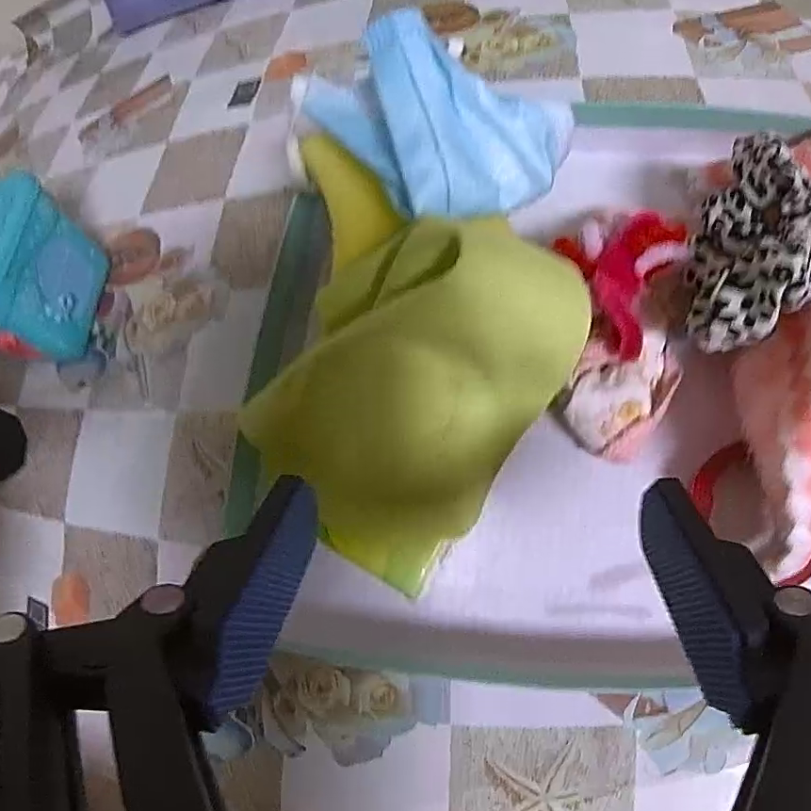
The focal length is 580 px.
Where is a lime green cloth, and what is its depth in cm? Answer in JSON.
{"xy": [454, 327], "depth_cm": 14.7}
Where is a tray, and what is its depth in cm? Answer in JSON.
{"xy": [548, 595], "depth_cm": 18.7}
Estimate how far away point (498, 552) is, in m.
0.197
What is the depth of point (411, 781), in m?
0.164
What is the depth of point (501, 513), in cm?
20.2
